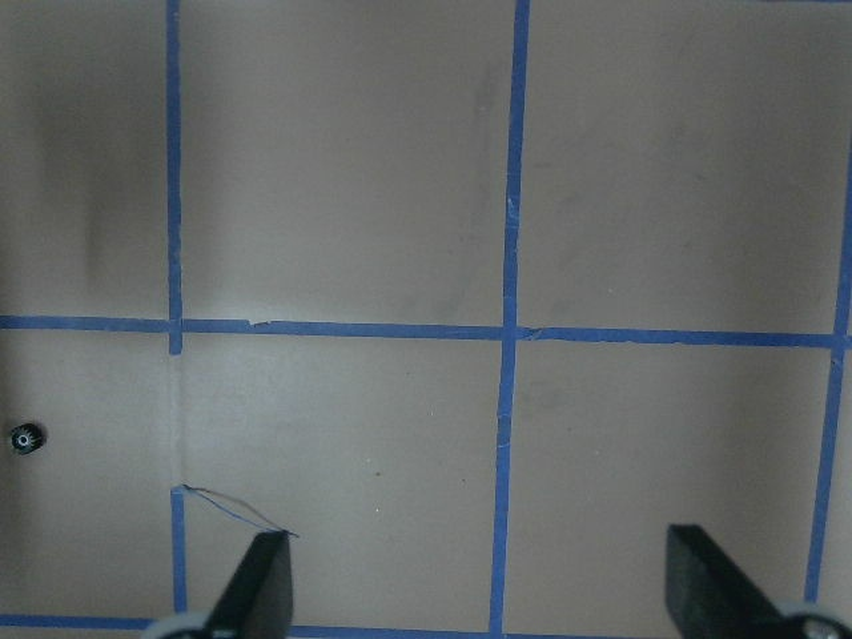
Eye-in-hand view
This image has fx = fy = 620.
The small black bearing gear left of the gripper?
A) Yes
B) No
A) Yes
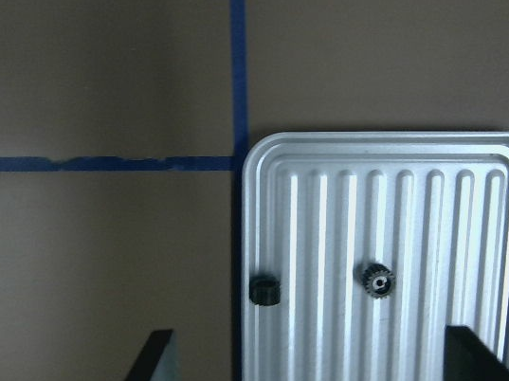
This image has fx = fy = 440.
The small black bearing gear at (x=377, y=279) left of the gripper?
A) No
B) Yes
A) No
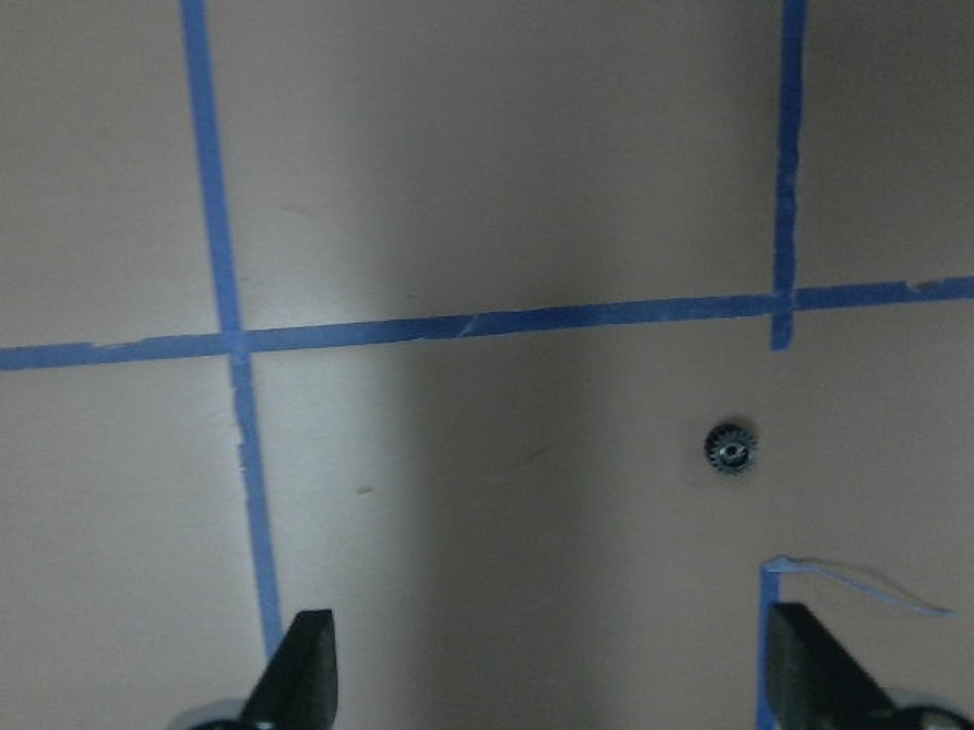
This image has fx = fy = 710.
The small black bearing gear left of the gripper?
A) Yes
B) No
B) No
